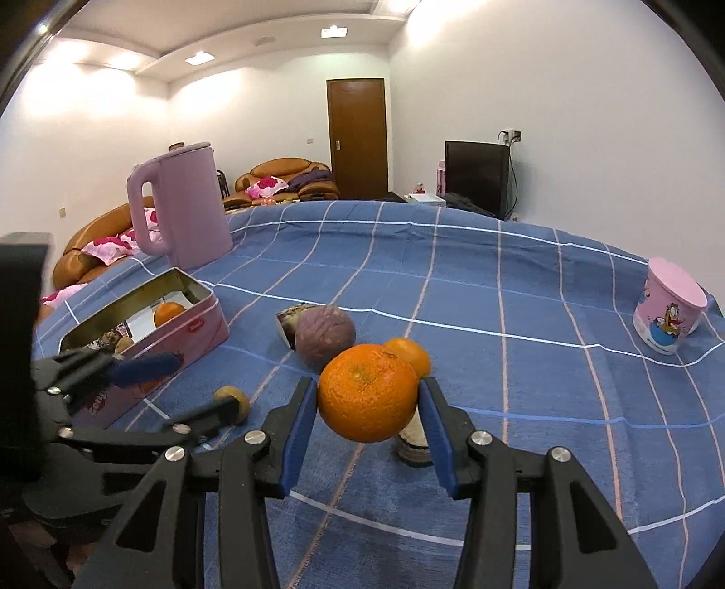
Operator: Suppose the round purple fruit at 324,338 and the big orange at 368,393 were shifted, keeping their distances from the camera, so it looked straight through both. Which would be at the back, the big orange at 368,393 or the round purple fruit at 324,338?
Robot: the round purple fruit
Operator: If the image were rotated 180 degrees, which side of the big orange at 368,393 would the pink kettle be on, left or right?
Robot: right
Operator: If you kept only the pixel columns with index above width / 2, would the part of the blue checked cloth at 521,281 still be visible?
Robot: yes
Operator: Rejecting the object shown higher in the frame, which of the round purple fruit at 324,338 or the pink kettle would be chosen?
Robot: the round purple fruit
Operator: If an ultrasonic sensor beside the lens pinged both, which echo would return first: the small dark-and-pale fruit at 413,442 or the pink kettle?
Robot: the small dark-and-pale fruit
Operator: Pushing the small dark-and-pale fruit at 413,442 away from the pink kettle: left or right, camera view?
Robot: right
